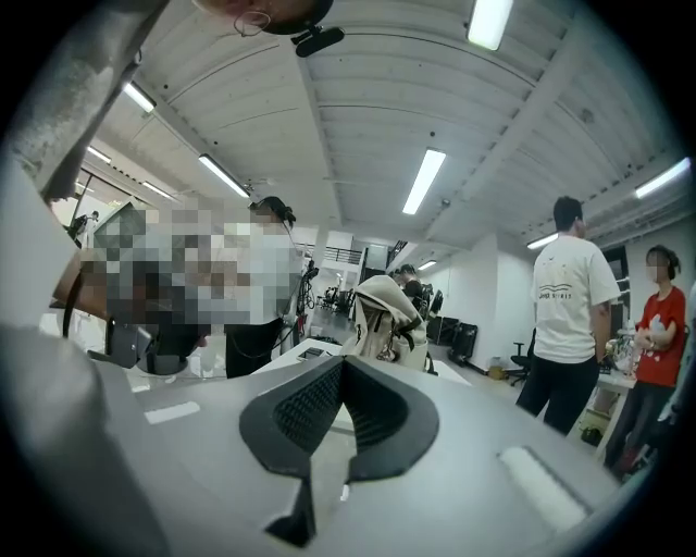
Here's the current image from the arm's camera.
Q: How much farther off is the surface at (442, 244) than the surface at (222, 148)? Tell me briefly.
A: Depth difference is 1.74 metres.
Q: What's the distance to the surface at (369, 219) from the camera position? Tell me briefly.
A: 3.53 metres, roughly.
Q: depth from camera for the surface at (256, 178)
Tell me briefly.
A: The surface at (256, 178) sits about 2.57 metres away.
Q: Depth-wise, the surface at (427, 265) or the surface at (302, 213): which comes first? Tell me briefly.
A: Going with the surface at (302, 213).
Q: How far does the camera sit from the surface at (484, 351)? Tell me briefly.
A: 2.44 metres, roughly.
